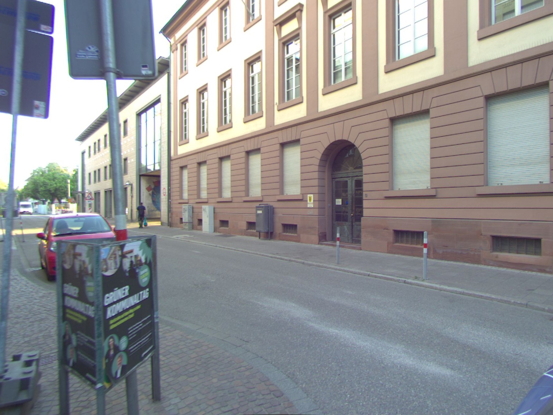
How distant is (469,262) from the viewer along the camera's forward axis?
336 inches

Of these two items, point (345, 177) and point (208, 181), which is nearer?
point (345, 177)

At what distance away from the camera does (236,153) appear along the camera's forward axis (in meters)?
17.5

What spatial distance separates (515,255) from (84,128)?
51135 mm

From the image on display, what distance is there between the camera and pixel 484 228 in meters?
8.44

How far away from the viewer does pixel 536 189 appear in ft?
25.0

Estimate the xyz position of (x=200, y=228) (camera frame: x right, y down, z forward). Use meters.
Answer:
(-4.53, 1.21, 20.67)

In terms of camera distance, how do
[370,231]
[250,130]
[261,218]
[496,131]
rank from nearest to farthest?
[496,131]
[370,231]
[261,218]
[250,130]

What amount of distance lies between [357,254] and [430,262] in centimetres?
218

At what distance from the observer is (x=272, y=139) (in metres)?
15.2

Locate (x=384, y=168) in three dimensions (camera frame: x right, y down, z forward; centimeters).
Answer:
(339, -117, 1071)

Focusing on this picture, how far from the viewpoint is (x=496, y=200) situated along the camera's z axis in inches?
325

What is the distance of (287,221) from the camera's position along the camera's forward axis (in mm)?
14377

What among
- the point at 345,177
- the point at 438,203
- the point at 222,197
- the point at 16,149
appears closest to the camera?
the point at 16,149

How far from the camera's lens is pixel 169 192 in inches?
982

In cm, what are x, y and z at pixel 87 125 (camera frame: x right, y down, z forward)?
(-2439, -1028, 4449)

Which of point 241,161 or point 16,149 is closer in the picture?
point 16,149

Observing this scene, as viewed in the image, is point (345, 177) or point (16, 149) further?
point (345, 177)

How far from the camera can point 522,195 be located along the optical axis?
310 inches

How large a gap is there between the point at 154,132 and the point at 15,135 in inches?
1068

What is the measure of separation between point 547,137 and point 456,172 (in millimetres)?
1993

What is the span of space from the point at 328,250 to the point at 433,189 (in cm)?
372

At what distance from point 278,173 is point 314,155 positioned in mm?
2235
